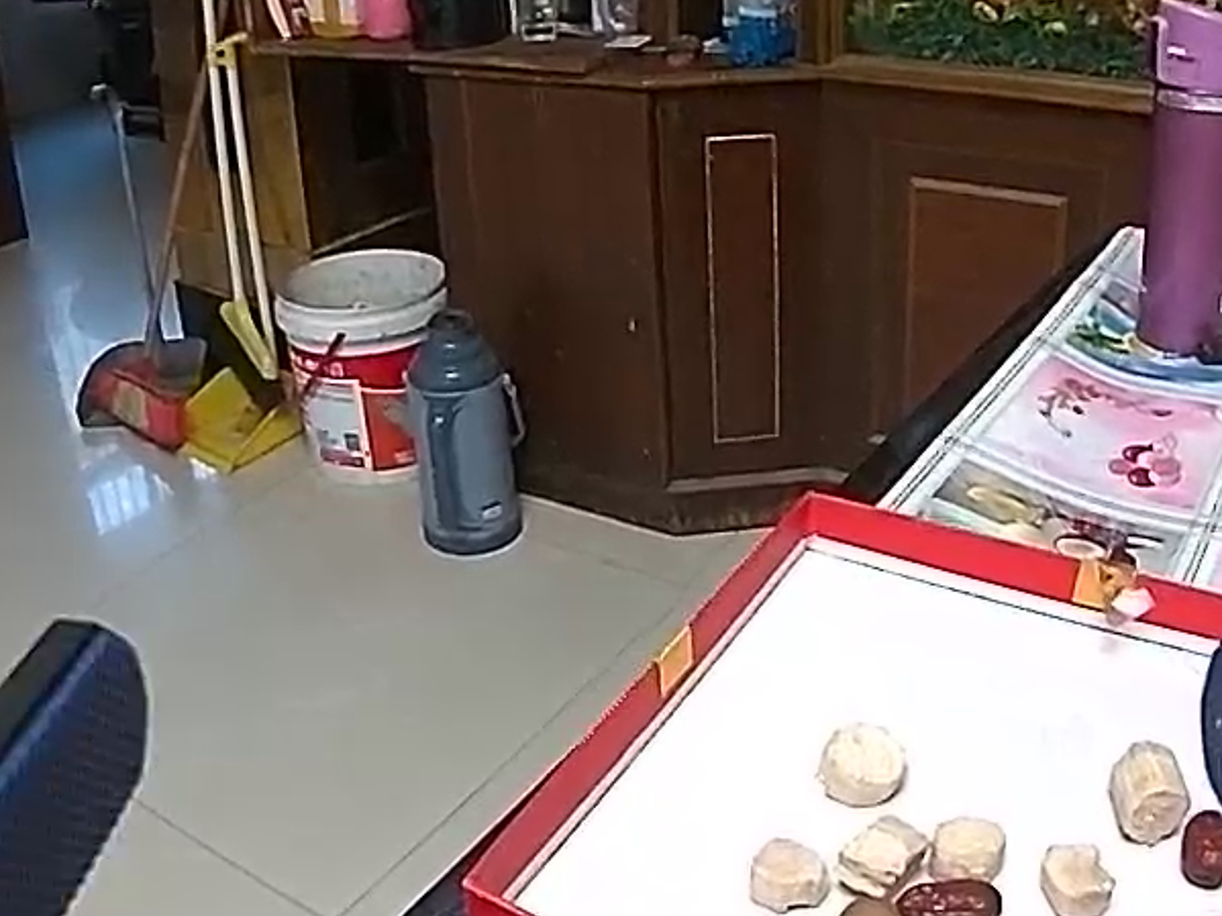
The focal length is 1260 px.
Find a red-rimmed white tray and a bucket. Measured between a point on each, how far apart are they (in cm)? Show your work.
Red-rimmed white tray: at (1014, 668), depth ≈ 47.2 cm
Bucket: at (358, 309), depth ≈ 207.2 cm
Gap across the image ≈ 66.8 cm
Depth gap = 207.2 − 47.2 = 160.0 cm
Straight-line distance = √(gap across the image² + depth gap²) = √(66.8² + 160.0²) = 173.4 cm
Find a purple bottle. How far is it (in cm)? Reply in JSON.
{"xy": [1208, 52], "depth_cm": 69.8}
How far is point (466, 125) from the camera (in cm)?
189.3
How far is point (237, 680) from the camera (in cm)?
159.7
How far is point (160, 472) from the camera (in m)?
2.150
